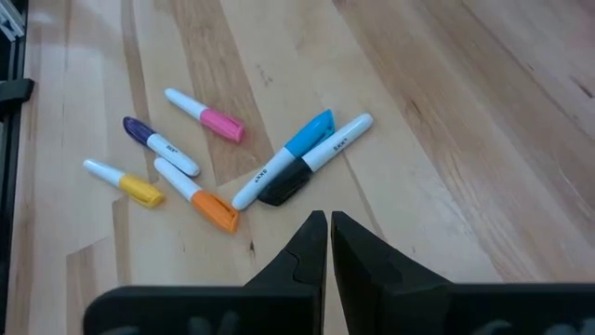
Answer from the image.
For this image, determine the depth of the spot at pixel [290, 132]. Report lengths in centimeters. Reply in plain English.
Relative to the camera, the spot at pixel [290, 132] sits at a depth of 21.1cm.

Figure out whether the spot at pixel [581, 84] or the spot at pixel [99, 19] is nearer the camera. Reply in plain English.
In this photo, of the spot at pixel [99, 19] and the spot at pixel [581, 84], the one closer to the camera is the spot at pixel [581, 84].

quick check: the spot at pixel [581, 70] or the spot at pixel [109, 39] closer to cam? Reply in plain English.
In the comparison between the spot at pixel [581, 70] and the spot at pixel [109, 39], the closer to the camera is the spot at pixel [581, 70].

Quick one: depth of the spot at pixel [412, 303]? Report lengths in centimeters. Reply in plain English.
Measured from the camera, the spot at pixel [412, 303] is 4.6cm away.

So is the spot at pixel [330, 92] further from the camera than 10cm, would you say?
yes

